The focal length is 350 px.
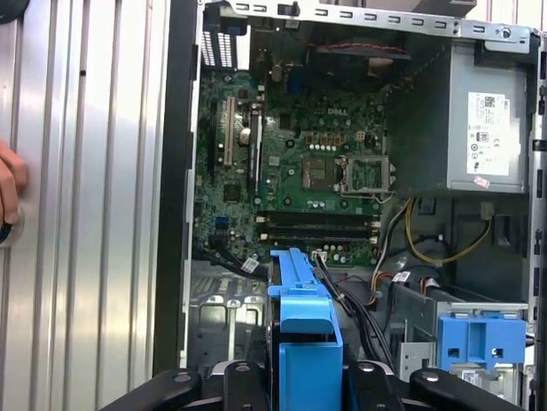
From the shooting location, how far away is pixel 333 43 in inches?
12.81

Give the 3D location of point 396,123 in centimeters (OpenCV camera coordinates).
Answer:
(15.7, -10.4, 44.7)

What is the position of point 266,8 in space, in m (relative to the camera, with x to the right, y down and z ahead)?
(-0.006, -0.169, 0.301)

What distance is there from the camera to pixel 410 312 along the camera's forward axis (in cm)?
36.8

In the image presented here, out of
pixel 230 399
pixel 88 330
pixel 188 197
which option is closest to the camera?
pixel 230 399

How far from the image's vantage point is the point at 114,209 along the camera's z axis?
1.491 ft

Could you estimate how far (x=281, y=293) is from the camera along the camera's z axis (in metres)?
0.130

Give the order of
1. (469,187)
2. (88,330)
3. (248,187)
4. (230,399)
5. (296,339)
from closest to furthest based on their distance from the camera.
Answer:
(230,399), (296,339), (469,187), (248,187), (88,330)

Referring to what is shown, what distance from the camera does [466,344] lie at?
31.1 centimetres

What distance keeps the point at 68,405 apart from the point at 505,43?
63.4cm

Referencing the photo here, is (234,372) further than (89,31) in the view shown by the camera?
No

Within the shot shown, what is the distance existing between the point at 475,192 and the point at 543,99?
10.4 cm

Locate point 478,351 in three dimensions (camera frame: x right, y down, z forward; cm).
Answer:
(18.9, 13.4, 31.7)

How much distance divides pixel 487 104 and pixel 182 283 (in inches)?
12.82

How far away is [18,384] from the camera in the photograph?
43.5cm

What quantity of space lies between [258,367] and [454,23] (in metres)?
0.343

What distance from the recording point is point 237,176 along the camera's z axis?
450 mm

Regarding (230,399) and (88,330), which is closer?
(230,399)

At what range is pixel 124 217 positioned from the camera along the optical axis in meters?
0.455

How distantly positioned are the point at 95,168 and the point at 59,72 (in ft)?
0.438

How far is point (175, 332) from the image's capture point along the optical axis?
28.7cm

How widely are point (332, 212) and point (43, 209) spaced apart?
1.214 ft
